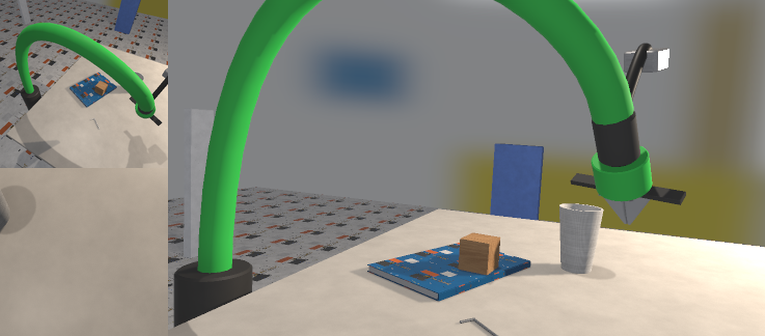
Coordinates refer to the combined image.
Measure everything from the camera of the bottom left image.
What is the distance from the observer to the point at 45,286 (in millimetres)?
304

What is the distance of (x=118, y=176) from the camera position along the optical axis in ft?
1.14

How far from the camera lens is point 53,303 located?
0.30 meters

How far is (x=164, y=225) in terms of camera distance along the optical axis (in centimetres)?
31.9

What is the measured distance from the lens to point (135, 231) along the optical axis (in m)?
0.32
